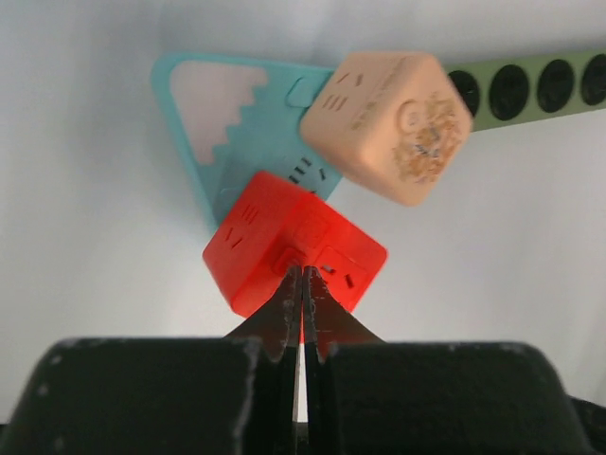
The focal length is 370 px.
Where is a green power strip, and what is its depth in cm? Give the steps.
Position in the image: (507, 92)
Edge pixels: (525, 58), (532, 120)
Span in pixels = sqrt((532 - 525)**2 + (120 - 58)**2) = 62 px
Physical span ~ 4.4 cm
Depth = focal length * physical span / span in pixels = 370 * 4.4 / 62 = 26.3 cm
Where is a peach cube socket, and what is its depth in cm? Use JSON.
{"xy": [388, 120], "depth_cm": 15.1}
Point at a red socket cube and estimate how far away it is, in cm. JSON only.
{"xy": [278, 227], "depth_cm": 15.0}
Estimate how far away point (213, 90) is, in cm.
18.0
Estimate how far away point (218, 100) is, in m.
0.181
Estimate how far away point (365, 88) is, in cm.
16.1
